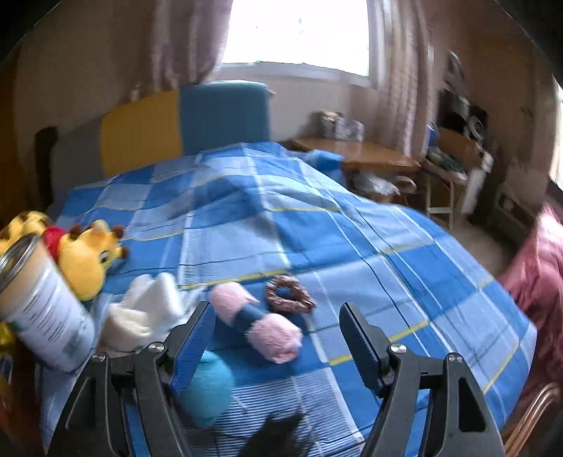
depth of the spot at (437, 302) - 26.3 cm
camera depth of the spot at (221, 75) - 84.3 cm
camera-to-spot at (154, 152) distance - 69.6 cm
